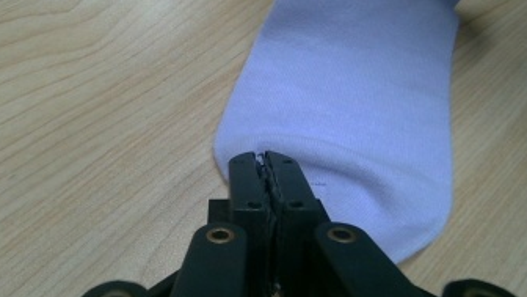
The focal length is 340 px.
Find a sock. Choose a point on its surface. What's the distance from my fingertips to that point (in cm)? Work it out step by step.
Where the fingertips would meet: pixel (253, 184), depth ≈ 11.4 cm
Sock: pixel (338, 102), depth ≈ 11.8 cm
Forward = object depth - fingertip depth = 11.8 - 11.4 = 0.4 cm
Right of the fingertips ≈ 3.0 cm
Down from the fingertips ≈ -2.8 cm
Straight-line distance = sqrt(forward^2 + right^2 + down^2) = sqrt(0.4^2 + 3.0^2 + (-2.8)^2) = 4.1 cm
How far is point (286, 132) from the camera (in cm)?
10.8
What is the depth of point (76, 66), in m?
0.137
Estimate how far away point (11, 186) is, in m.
0.113
